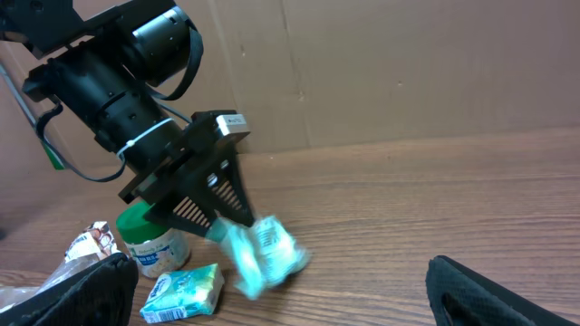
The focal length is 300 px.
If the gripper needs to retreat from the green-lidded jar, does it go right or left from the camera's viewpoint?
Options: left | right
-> right
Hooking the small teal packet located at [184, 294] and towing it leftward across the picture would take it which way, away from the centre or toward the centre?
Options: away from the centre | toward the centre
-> away from the centre
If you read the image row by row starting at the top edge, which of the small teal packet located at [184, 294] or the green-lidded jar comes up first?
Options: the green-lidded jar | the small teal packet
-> the green-lidded jar
